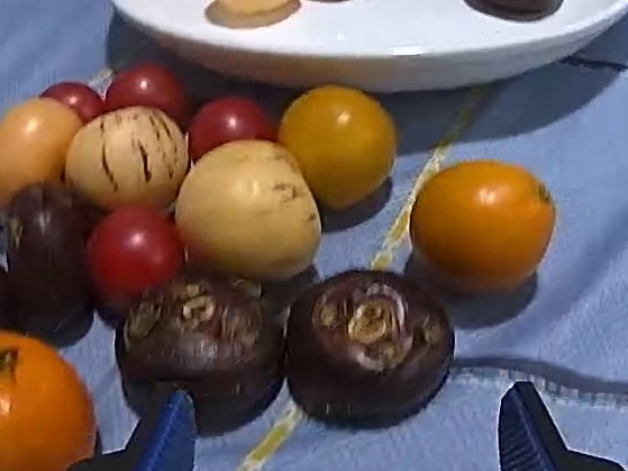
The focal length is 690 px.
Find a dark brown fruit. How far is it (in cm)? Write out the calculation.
Pixel: (373, 342)
Opposite edges: (287, 347), (453, 347)
Size in pixels = 453 - 287 = 166 px
Actual size ≈ 4.0 cm
Depth = focal length × actual size / size in pixels = 690 × 4.0 / 166 = 16.6 cm
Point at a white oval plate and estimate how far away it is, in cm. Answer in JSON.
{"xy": [398, 23], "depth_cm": 29.5}
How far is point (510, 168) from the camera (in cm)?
18.1
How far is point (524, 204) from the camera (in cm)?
17.4
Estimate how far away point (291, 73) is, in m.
0.23
